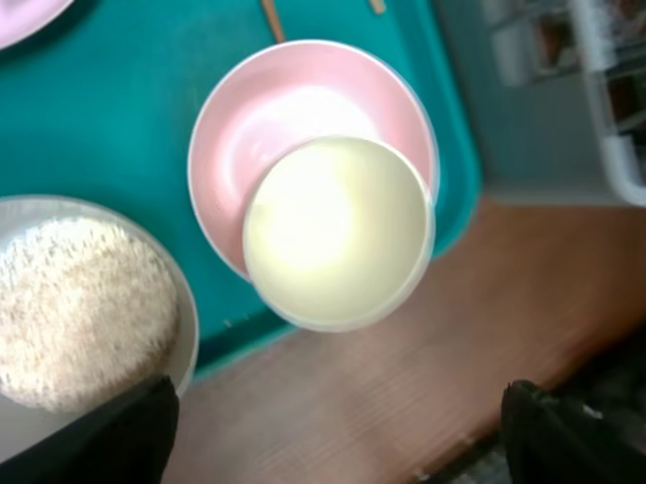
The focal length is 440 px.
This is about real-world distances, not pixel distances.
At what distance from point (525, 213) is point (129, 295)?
0.826 ft

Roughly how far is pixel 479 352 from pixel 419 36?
21.2cm

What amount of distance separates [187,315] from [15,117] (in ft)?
0.409

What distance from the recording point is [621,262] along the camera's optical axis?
323 mm

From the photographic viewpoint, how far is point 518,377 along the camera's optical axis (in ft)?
1.039

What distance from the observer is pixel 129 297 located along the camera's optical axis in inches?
8.75

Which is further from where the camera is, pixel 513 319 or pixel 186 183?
pixel 513 319

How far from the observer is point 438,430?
0.307 m

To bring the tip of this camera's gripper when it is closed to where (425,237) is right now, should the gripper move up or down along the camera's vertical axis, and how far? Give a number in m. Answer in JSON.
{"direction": "up", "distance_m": 0.036}

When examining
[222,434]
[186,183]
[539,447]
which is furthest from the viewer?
[222,434]

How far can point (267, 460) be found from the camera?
0.278 m

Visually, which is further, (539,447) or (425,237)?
(425,237)

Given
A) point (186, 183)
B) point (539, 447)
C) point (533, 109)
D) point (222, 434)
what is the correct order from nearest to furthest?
point (539, 447)
point (533, 109)
point (186, 183)
point (222, 434)

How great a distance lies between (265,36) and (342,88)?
0.058m

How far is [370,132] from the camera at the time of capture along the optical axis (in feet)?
0.727

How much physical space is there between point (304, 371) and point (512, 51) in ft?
0.699

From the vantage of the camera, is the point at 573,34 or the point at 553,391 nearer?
the point at 573,34

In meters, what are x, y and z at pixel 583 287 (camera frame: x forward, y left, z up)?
(0.318, -0.196, -0.034)

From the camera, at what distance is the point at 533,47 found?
0.196 metres

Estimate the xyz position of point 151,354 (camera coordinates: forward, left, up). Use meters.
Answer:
(0.225, 0.087, -0.057)

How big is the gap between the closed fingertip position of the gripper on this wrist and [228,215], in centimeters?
13.8

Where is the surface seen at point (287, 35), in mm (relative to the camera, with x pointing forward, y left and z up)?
(236, 19, 111)

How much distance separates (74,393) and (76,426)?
0.178 meters

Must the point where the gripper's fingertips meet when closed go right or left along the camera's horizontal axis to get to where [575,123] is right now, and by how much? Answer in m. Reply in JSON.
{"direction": "right", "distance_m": 0.111}

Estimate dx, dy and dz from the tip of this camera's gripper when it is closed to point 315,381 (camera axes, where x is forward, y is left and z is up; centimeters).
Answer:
(18.2, 0.8, -5.4)

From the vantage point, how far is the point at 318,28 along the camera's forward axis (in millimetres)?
239

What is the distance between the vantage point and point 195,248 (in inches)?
9.55
